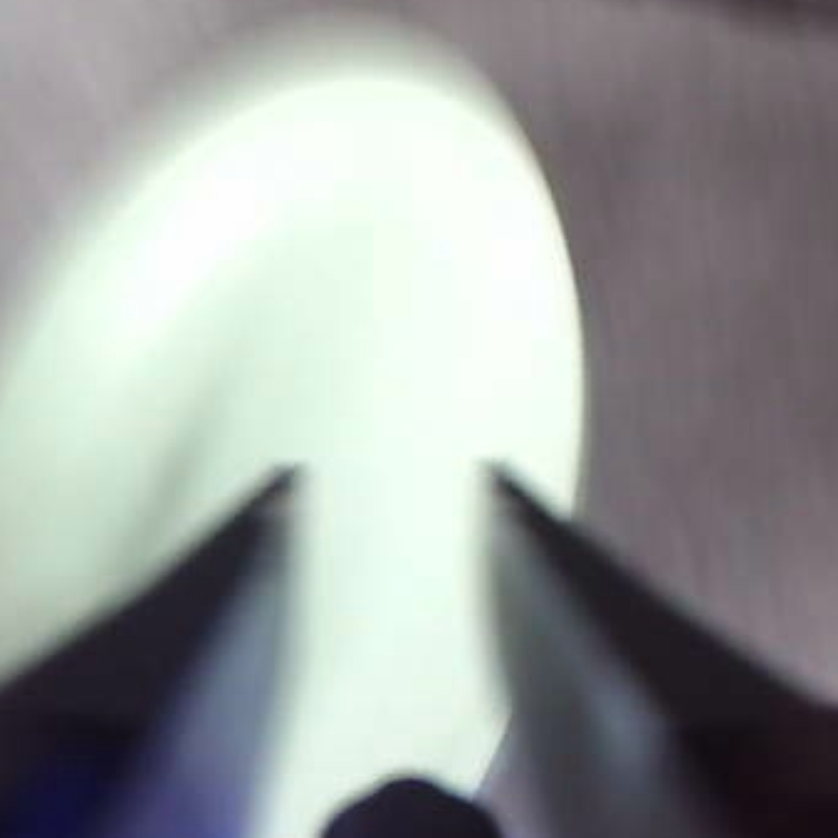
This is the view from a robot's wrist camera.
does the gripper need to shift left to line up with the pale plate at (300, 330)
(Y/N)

Y.

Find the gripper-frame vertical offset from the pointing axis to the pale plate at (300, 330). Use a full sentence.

For the arm to point straight at the pale plate at (300, 330), its up/down shift in the tool frame is 4.9 centimetres down.

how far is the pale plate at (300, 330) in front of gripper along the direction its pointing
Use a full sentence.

Ignoring sideways offset, the pale plate at (300, 330) is ahead of the fingertips along the gripper's pointing direction by 15.7 centimetres.

